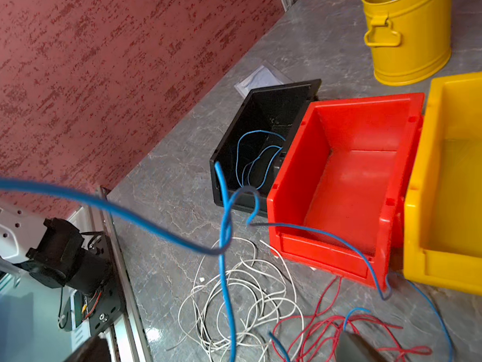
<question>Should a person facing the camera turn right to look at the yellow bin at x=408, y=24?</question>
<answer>No</answer>
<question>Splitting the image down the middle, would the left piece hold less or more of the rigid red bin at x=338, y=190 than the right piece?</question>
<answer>Less</answer>
